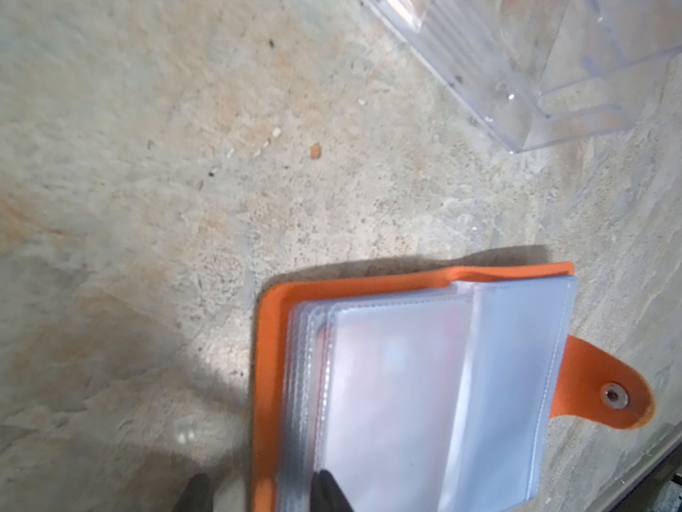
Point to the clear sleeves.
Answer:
(397, 386)

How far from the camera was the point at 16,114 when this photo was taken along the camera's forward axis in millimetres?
55

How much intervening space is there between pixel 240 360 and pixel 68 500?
47 millimetres

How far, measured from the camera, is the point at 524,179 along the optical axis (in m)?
0.165

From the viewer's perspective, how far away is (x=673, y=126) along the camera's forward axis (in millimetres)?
254

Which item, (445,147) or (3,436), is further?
(445,147)

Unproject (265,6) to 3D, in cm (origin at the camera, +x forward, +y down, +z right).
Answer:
(8.4, -5.2, -1.8)

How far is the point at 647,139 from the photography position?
0.774ft

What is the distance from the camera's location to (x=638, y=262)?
0.261 meters

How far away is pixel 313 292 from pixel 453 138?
2.74 inches

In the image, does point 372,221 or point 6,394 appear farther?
point 372,221

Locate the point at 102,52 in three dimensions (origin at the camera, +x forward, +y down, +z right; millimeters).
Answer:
(63, -36, -45)

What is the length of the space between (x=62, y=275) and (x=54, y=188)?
16mm

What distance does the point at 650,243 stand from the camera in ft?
0.879

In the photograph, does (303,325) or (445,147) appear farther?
(445,147)

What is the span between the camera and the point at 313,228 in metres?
0.101

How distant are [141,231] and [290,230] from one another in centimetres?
3.7

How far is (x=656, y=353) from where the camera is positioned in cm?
31.8
